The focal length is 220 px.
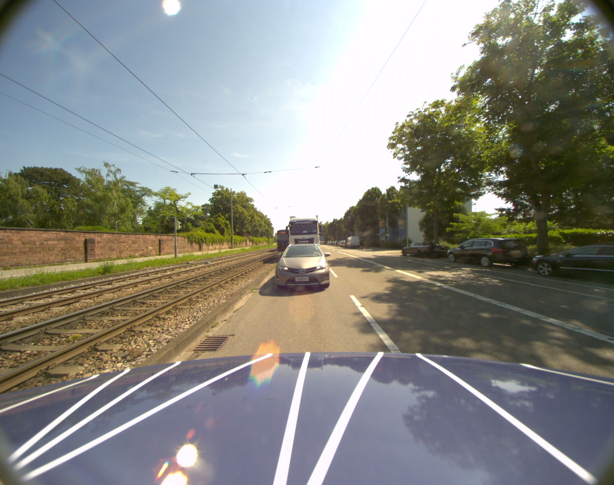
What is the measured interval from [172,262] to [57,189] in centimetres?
4874

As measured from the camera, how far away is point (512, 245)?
11.9 metres

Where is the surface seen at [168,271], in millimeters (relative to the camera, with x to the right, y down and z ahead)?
(-7760, 1467, 11945)

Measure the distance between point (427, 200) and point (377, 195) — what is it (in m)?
29.0

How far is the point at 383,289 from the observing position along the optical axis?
7.14 m

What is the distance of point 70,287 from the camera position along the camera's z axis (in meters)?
7.78

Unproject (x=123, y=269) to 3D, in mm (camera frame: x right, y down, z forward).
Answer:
(-9290, 1235, 10837)

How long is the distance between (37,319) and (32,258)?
10.5 m

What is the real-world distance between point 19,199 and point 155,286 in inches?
1737

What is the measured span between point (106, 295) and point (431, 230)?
100 ft

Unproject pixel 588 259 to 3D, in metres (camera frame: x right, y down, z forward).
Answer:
(9.83, 0.52, 7.56)

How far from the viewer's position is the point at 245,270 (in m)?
12.9

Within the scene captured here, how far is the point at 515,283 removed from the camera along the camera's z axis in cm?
806

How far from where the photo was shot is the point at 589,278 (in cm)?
747

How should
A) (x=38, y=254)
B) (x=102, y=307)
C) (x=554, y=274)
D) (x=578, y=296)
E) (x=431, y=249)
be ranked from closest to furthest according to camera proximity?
(x=102, y=307), (x=578, y=296), (x=554, y=274), (x=38, y=254), (x=431, y=249)

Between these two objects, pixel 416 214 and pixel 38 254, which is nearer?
pixel 38 254

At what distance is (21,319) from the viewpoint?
4754mm

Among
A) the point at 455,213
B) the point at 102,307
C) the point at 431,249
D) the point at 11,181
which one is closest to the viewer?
the point at 102,307

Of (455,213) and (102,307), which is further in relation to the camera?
(455,213)

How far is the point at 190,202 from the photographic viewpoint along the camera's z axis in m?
46.6

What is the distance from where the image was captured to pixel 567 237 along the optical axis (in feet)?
48.1

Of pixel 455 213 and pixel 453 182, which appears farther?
pixel 455 213

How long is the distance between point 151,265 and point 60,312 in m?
7.79
